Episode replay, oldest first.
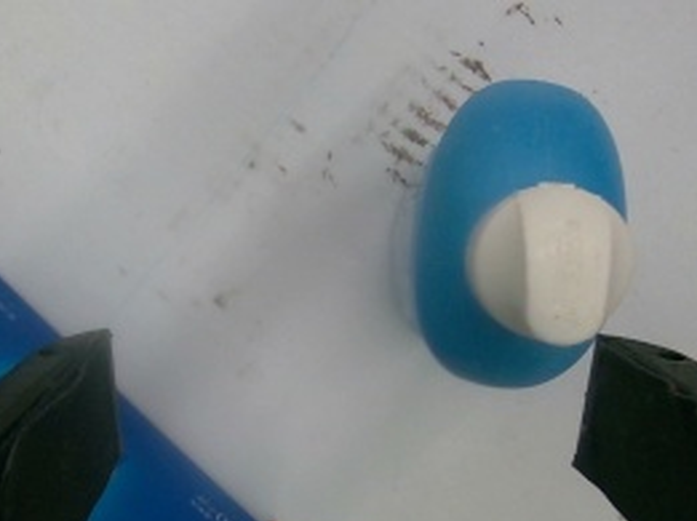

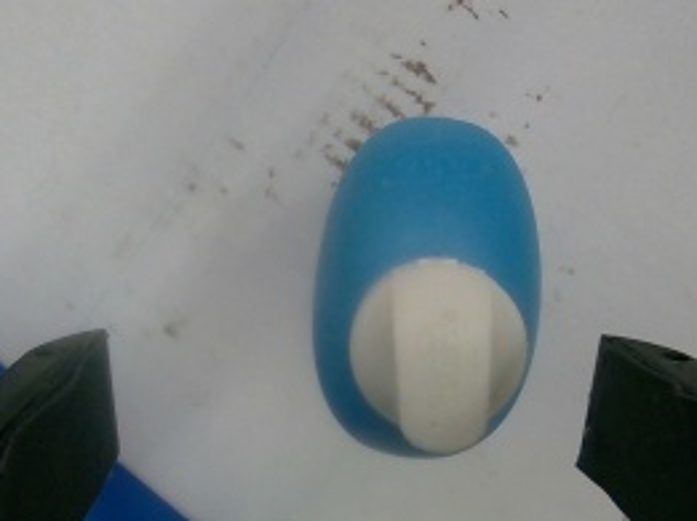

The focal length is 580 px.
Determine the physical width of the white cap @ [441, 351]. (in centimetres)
3.2 cm
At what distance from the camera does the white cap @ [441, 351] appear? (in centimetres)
10.1 cm
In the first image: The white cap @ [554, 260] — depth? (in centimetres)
11.5 cm
